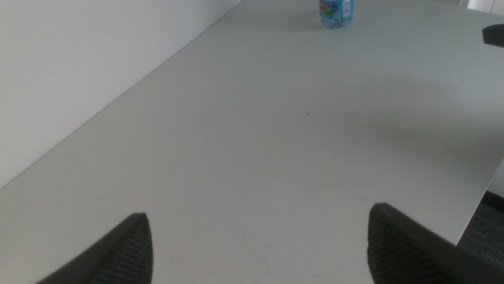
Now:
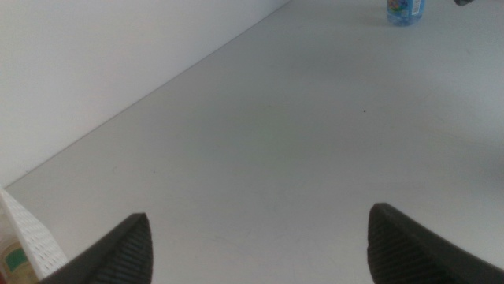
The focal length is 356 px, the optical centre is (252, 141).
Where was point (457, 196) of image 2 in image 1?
[399, 186]
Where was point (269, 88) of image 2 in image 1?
[215, 100]
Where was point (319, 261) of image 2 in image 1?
[277, 268]
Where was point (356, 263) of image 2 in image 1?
[313, 265]
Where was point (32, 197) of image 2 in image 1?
out of view
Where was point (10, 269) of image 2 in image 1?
out of view
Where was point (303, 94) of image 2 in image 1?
[249, 102]
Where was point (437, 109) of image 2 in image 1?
[374, 104]
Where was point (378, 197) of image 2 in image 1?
[327, 196]
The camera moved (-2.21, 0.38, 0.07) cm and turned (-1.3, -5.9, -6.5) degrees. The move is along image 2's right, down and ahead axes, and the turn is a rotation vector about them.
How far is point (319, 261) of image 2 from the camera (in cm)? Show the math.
In image 1: (277, 268)
Lens distortion: small
Corrected for the turn = (277, 268) rotated by (1.3, 5.9, 6.5) degrees = (300, 264)
Disparity in x = 300 - 319 = -19 px
Pixels from centre = 300 - 252 = 48 px
Depth = (focal length * move right - pixels from centre * move ahead) / disparity = (356 * (-2.21) - 48 * 0.07) / (-19) = (-786.76 - 3.36) / (-19) = -790.12 / (-19) = 41.6 cm
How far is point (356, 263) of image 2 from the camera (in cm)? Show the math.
In image 1: (313, 265)
Lens distortion: small
Corrected for the turn = (313, 265) rotated by (1.3, 5.9, 6.5) degrees = (336, 267)
Disparity in x = 336 - 356 = -20 px
Pixels from centre = 336 - 252 = 84 px
Depth = (focal length * move right - pixels from centre * move ahead) / disparity = (356 * (-2.21) - 84 * 0.07) / (-20) = (-786.76 - 5.88) / (-20) = -792.64 / (-20) = 39.6 cm
